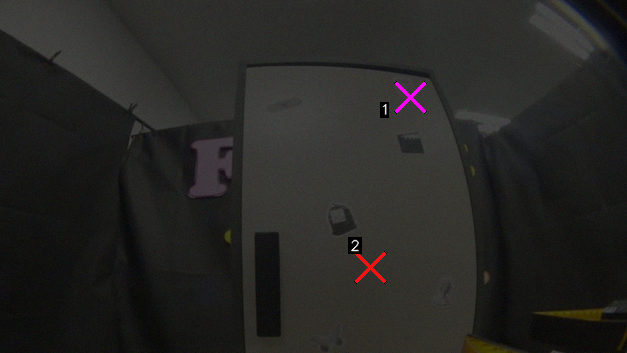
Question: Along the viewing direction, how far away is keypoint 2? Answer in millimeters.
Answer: 347 mm.

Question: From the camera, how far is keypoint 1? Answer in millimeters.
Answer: 490 mm.

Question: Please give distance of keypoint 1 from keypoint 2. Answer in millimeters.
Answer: 371 mm.

